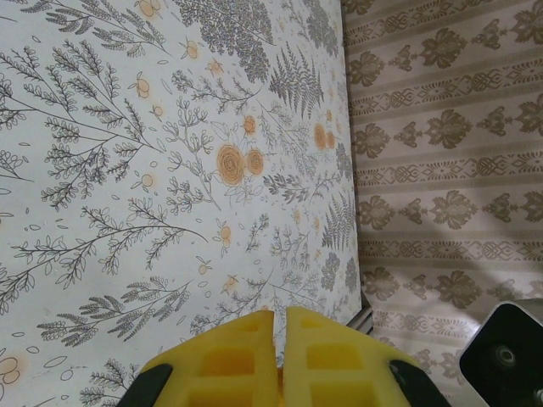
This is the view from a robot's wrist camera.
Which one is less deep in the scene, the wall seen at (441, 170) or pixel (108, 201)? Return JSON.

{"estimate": "pixel (108, 201)"}

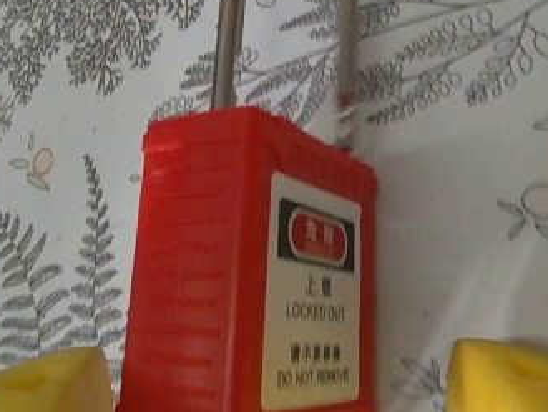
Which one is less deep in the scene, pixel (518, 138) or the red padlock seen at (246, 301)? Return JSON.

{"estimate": "red padlock seen at (246, 301)"}

